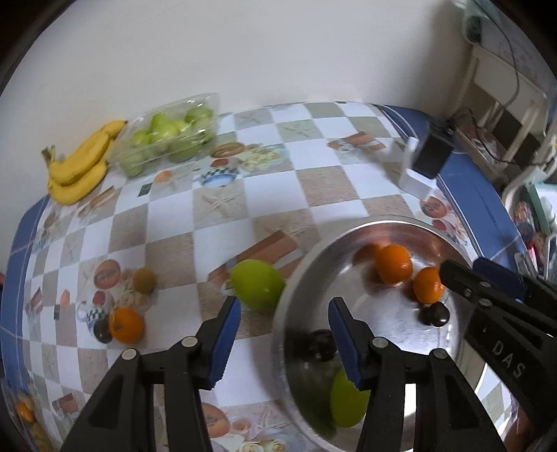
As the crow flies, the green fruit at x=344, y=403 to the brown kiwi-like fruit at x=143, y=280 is 21.5 centimeters.
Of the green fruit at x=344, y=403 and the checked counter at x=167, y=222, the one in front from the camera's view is the green fruit.
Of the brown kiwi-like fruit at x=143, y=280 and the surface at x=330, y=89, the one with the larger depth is the surface at x=330, y=89.
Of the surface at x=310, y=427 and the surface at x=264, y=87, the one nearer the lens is the surface at x=310, y=427.
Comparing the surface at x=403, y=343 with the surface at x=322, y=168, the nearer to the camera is the surface at x=403, y=343.
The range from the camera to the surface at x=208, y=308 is 19.0 centimeters.
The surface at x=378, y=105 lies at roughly 36.3 centimeters from the camera.
